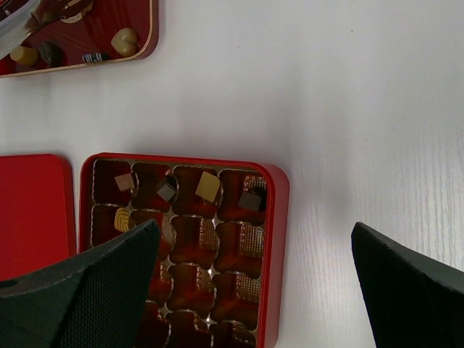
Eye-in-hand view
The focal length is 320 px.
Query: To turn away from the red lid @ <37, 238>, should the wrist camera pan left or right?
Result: Right.
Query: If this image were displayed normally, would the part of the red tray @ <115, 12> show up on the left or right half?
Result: Left.
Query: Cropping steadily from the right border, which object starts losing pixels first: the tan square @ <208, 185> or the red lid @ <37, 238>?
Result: The tan square.
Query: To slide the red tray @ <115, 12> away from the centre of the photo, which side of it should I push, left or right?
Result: Right.
